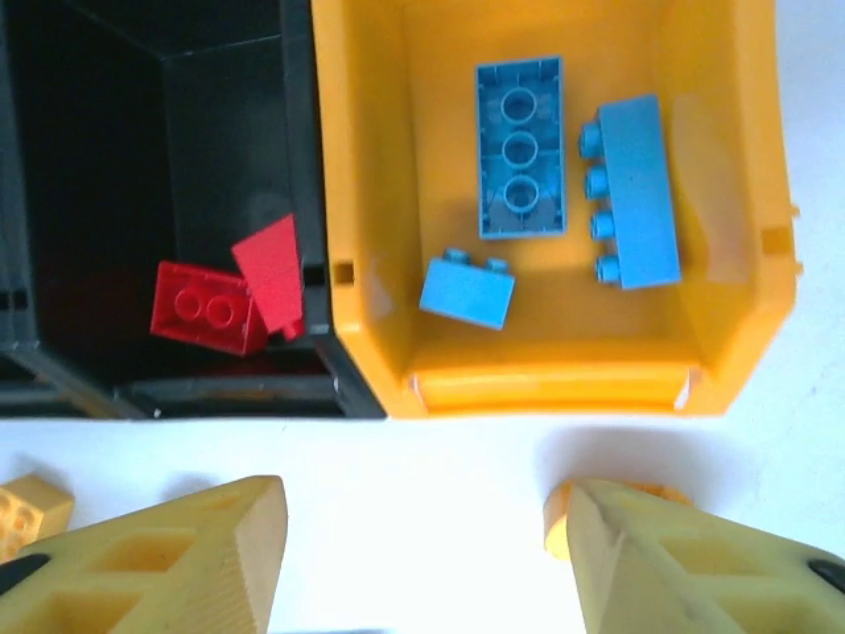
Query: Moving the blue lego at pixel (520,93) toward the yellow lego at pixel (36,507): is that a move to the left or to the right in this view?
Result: left
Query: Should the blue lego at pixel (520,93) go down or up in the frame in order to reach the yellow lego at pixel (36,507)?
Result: down
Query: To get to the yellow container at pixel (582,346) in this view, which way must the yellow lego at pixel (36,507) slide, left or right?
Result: right
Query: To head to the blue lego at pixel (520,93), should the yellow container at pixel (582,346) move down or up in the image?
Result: up
